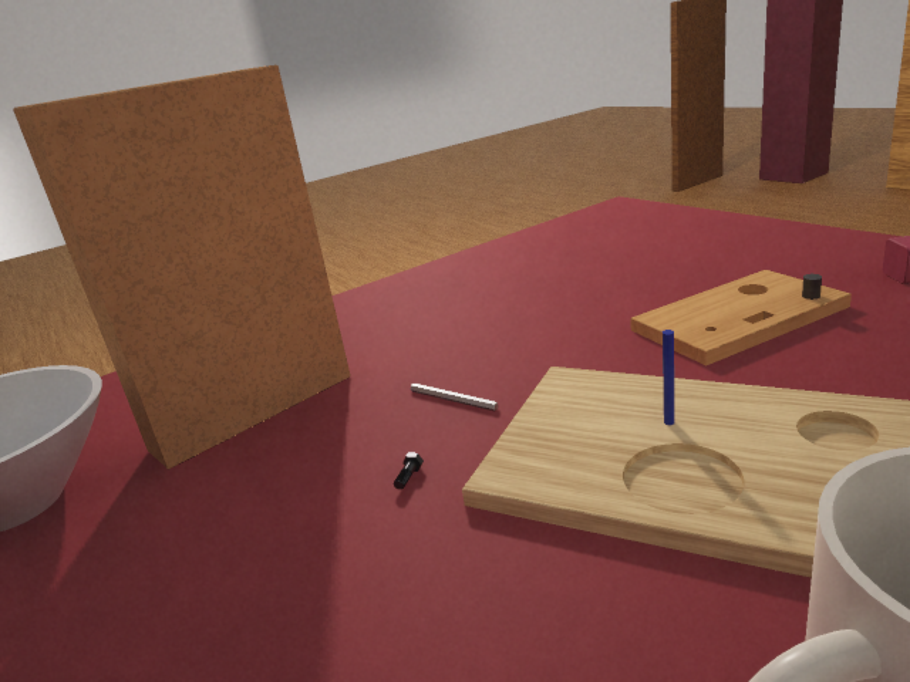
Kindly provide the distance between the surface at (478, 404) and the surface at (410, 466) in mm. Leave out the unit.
72

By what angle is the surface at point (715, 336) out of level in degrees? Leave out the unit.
3

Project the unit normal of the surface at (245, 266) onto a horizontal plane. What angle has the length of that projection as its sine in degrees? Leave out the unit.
90

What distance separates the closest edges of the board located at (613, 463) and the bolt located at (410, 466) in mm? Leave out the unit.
34

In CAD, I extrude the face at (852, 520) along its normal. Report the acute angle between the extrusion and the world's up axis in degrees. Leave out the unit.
90

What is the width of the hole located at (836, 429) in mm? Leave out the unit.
35

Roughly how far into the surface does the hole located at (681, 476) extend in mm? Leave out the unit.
4

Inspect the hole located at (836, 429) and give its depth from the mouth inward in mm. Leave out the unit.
7

